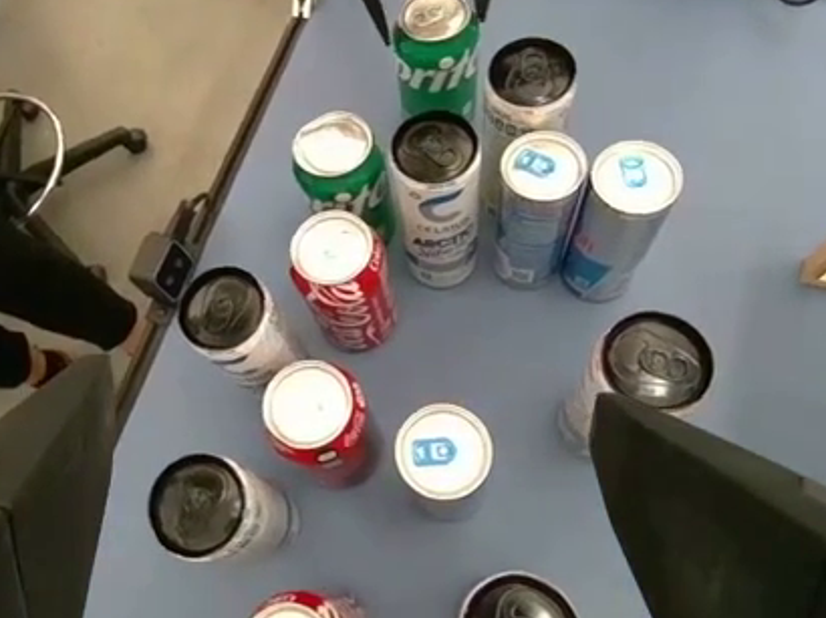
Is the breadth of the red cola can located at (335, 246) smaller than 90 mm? Yes
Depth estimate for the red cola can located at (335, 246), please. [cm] ~43 cm
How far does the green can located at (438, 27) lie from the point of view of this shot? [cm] ~48 cm
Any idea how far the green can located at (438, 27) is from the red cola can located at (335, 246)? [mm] ~192 mm
